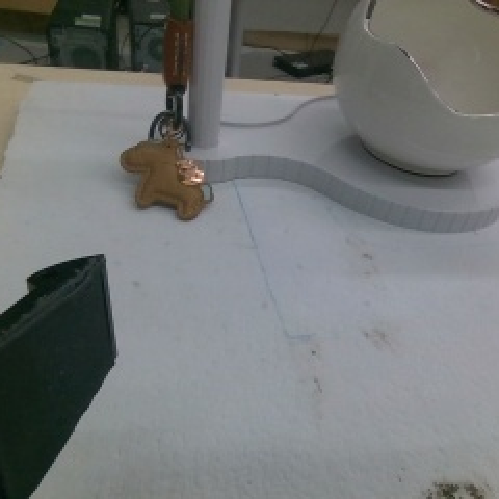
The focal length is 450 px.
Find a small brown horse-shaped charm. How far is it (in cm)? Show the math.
Pixel: (171, 181)
Opposite edges: (135, 194), (196, 168)
Size in the image = sqrt((196 - 135)^2 + (194 - 168)^2) = 66 px
Physical size ≈ 3.8 cm
Distance from the camera = focal length * physical size / size in the image = 450 * 3.8 / 66 = 25.9 cm
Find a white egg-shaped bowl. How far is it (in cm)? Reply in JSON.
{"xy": [443, 75], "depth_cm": 33.2}
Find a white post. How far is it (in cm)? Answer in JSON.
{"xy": [200, 98], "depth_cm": 26.2}
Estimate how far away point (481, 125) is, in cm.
24.8
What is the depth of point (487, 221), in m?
0.290
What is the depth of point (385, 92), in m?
0.256
